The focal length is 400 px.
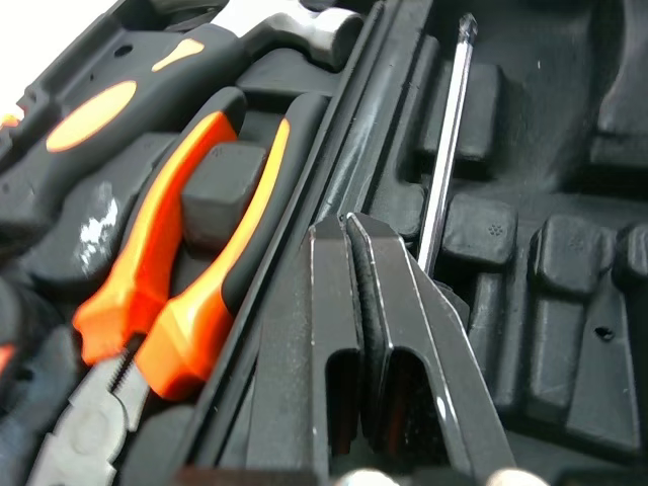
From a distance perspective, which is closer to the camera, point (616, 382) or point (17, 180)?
point (616, 382)

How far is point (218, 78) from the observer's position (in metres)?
0.156

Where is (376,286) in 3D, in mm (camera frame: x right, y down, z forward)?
(8, 7, 67)

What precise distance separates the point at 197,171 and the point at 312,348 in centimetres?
9.1

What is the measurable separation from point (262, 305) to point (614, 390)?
0.083 m

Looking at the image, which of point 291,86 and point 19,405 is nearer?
point 19,405

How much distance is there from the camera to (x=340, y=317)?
6.2 centimetres

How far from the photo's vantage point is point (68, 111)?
159 millimetres

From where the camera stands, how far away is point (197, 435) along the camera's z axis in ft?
0.286

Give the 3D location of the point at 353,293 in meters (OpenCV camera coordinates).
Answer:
(0.005, 0.009, 0.067)

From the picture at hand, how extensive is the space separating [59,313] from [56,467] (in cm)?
4.9

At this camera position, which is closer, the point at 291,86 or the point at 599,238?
the point at 599,238

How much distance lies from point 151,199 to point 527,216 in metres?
0.114

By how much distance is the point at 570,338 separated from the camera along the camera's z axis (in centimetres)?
9.2

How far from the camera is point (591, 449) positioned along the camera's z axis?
0.281 ft

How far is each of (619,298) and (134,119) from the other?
15.8 cm

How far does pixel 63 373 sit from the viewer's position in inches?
4.24

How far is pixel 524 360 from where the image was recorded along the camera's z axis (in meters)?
0.091

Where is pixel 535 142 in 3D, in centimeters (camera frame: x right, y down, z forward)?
(7.1, -3.4, 13.5)

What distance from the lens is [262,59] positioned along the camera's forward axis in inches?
6.45
